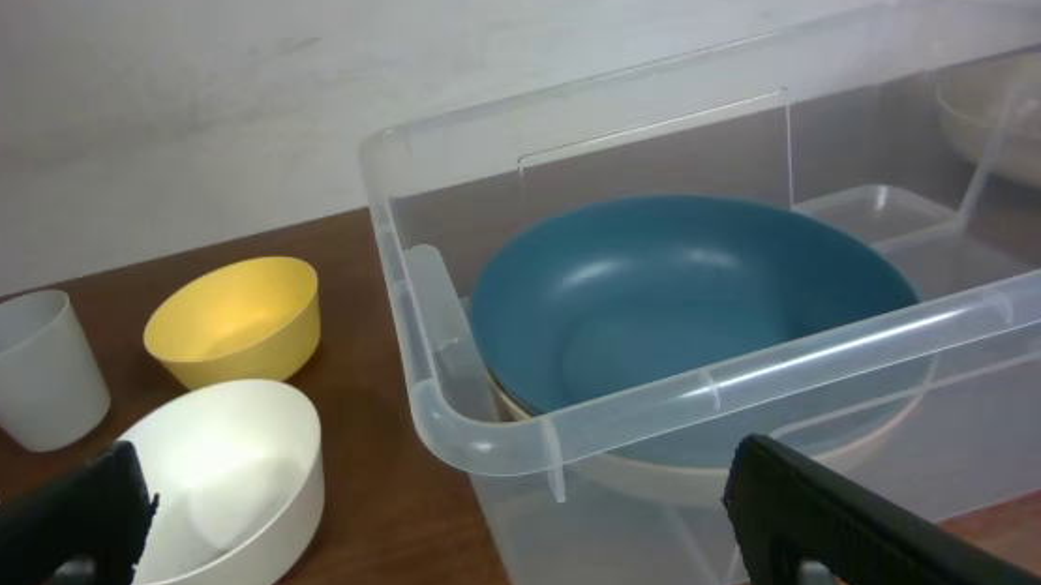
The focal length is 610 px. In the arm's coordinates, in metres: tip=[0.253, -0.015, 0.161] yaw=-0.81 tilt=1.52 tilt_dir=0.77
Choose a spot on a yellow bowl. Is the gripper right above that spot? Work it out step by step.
Yellow bowl: pixel (237, 327)
Going straight down, the gripper lands: below the image
Gap right in the image ~ -0.186 m
Gap up in the image ~ 0.298 m
Image right, in the arm's axes = (cos(yaw), sin(yaw)) = (cos(-0.81), sin(-0.81)) = (0.689, -0.724)
Image up, in the arm's axes = (-sin(yaw), cos(yaw)) = (0.724, 0.689)
Move = gap right * image right + gap up * image up = -0.186 * (0.689, -0.724) + 0.298 * (0.724, 0.689) = (0.088, 0.340) m
Goal = tip + move = (0.253, -0.015) + (0.088, 0.340) = (0.341, 0.325) m
Distance to move = sqrt(0.088**2 + 0.340**2) = 0.351 m
Lined up (within 0.02 m)? 0.351 >= 0.02, so no
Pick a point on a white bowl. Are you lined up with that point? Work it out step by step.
White bowl: pixel (227, 443)
Going straight down, the gripper lands: below the image
Gap right in the image ~ -0.154 m
Gap up in the image ~ 0.179 m
Image right, in the arm's axes = (cos(yaw), sin(yaw)) = (cos(-0.81), sin(-0.81)) = (0.689, -0.724)
Image up, in the arm's axes = (-sin(yaw), cos(yaw)) = (0.724, 0.689)
Move = gap right * image right + gap up * image up = -0.154 * (0.689, -0.724) + 0.179 * (0.724, 0.689) = (0.023, 0.235) m
Goal = tip + move = (0.253, -0.015) + (0.023, 0.235) = (0.276, 0.220) m
Distance to move = sqrt(0.023**2 + 0.235**2) = 0.236 m
Lined up (within 0.02 m)? 0.236 >= 0.02, so no
